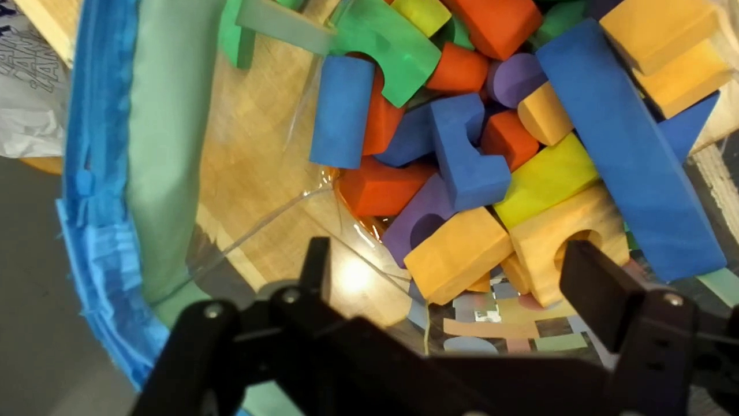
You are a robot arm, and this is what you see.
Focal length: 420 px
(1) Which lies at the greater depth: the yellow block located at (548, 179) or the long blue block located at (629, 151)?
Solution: the yellow block
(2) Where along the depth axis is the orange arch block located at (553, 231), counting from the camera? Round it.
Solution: 29 centimetres
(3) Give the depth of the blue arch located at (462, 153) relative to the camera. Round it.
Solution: 29 centimetres
